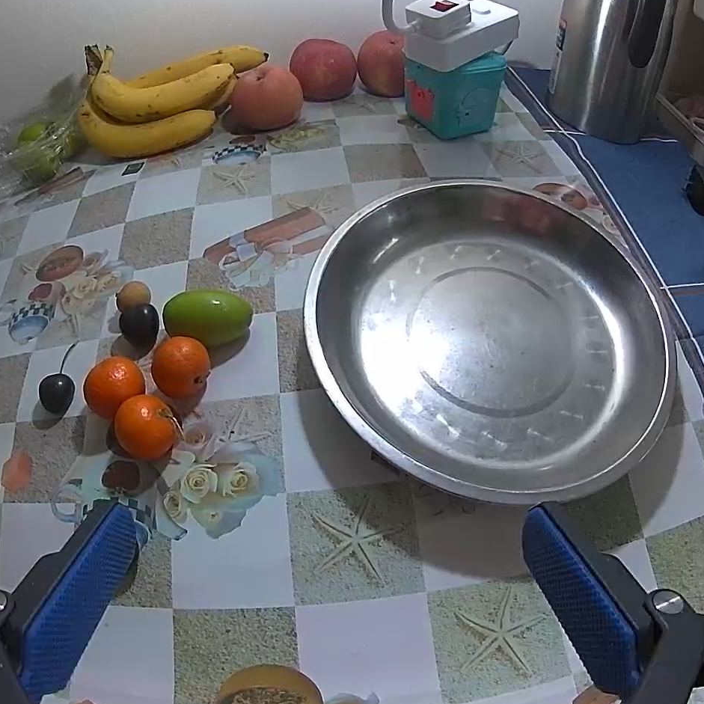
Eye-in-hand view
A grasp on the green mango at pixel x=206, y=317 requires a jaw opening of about 0.038 m.
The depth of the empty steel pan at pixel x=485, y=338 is 0.283 m.
